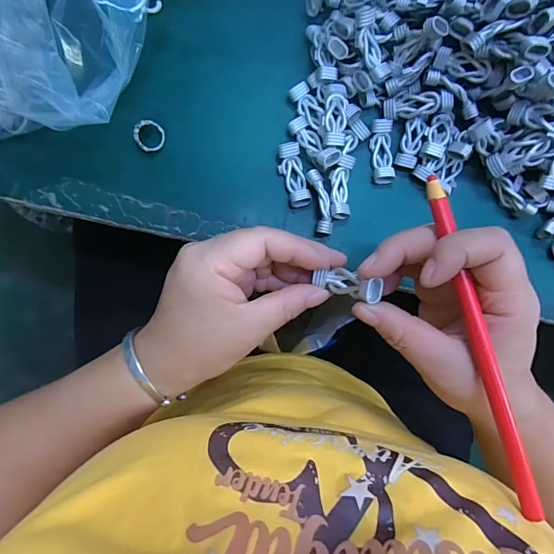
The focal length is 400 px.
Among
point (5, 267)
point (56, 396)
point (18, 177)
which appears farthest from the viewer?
point (5, 267)

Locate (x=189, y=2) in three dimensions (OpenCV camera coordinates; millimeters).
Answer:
(-63, -197, 283)

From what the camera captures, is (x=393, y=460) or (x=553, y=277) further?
(x=553, y=277)

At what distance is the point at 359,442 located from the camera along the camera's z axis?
20.8 cm

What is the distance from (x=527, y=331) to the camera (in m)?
0.196

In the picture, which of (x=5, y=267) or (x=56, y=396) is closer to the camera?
(x=56, y=396)

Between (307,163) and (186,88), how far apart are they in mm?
104

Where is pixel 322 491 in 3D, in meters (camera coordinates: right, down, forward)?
(0.020, 0.095, 0.176)

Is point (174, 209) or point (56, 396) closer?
point (56, 396)

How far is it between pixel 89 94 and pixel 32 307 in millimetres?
932

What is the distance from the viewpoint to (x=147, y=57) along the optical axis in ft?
0.929

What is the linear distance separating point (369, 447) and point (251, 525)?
0.258ft

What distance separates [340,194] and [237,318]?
128mm

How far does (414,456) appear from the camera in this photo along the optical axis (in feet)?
0.675

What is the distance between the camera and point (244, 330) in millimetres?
215

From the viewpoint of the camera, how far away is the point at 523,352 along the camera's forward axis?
0.199 meters

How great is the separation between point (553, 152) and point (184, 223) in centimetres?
25.5

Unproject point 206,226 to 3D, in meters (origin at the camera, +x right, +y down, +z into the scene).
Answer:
(-0.051, -0.036, 0.285)

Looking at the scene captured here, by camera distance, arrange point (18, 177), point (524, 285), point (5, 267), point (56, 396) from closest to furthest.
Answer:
point (524, 285) < point (56, 396) < point (18, 177) < point (5, 267)

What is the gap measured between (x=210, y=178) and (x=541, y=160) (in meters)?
0.228

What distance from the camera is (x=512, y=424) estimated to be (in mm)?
190

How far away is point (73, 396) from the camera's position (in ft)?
0.724

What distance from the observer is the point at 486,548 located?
0.534ft
